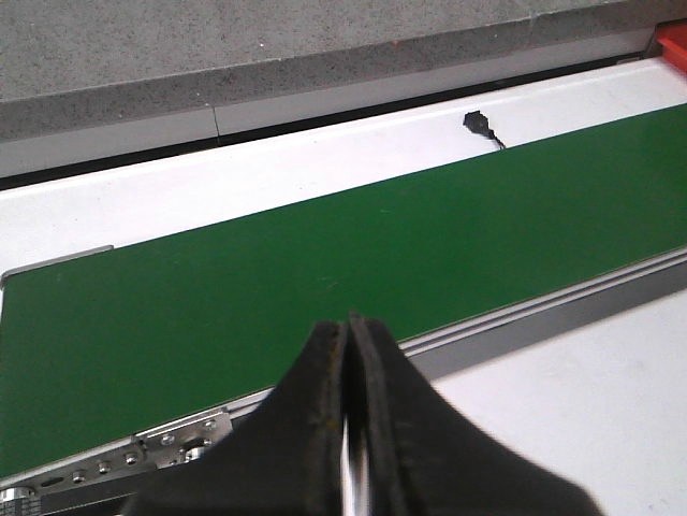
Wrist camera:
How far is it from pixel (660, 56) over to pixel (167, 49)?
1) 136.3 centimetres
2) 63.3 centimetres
2
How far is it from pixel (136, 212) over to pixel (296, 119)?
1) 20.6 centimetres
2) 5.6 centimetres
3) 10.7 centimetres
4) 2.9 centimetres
1
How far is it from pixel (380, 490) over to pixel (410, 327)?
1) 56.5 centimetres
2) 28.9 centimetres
2
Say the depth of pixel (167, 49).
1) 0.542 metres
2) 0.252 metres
1
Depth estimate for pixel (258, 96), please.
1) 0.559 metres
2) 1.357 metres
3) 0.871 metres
1
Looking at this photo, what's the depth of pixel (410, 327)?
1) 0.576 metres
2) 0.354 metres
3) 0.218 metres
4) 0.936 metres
2
